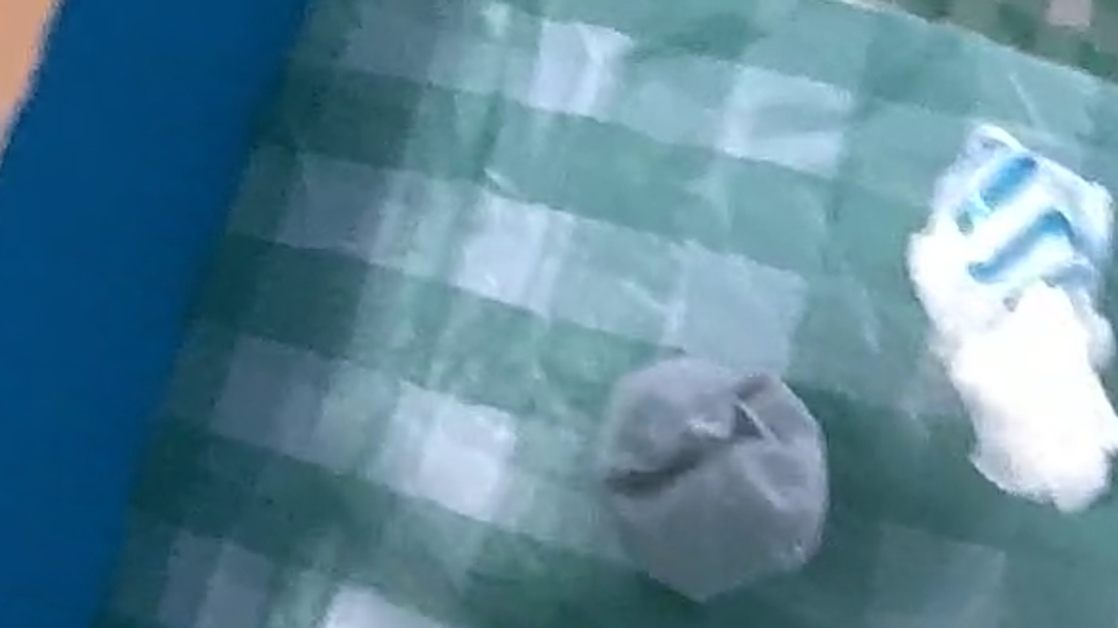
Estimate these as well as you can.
<question>If a plate must go to the left of both the grey sock ball and the striped sock at pixel column 1028, row 337 in the image, which one must it go beside, the grey sock ball or the striped sock at pixel column 1028, row 337?</question>
<answer>the grey sock ball</answer>
<question>If the grey sock ball stays put and the striped sock at pixel column 1028, row 337 is nudged so they separate, which way is the striped sock at pixel column 1028, row 337 nudged, left or right, as the camera sees it?</question>
<answer>right</answer>
<question>A caption banner slides in from one edge of the photo. From which edge, top or bottom, must it come to cover the striped sock at pixel column 1028, row 337 before the grey sock ball?</question>
<answer>top</answer>
